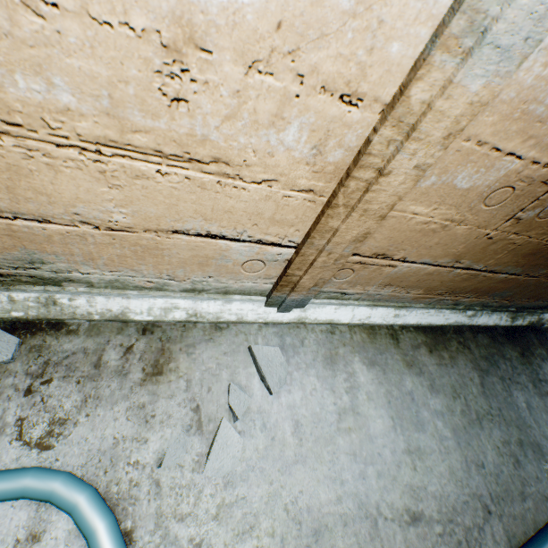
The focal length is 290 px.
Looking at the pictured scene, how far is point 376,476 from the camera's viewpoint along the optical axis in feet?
4.85

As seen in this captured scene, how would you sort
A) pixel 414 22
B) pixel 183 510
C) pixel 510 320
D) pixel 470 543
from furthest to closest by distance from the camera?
pixel 510 320, pixel 470 543, pixel 183 510, pixel 414 22

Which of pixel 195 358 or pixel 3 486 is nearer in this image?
pixel 3 486

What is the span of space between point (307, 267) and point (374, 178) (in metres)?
0.54

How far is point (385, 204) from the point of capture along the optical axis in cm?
108

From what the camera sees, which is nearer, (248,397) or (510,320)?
(248,397)

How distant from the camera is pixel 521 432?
6.37 ft

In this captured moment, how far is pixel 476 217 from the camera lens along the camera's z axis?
4.23 ft

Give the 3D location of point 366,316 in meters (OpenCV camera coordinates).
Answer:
(0.63, 0.29, 1.95)

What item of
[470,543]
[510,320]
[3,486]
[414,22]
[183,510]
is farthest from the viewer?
[510,320]

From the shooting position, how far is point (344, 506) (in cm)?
136

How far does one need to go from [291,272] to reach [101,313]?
0.96 meters

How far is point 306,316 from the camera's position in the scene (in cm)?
180

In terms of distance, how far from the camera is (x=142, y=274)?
4.31ft

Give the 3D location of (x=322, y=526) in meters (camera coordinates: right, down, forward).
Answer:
(0.22, 1.12, 1.29)

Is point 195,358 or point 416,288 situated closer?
point 195,358

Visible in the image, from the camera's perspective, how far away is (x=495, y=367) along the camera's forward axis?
2201 mm

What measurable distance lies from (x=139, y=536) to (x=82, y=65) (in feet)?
4.97

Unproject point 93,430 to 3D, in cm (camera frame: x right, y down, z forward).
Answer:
(-75, 65, 121)

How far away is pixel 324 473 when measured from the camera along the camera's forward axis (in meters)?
1.41

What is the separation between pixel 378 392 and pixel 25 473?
1.68m

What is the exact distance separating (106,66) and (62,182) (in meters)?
0.40

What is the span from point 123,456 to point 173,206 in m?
1.05
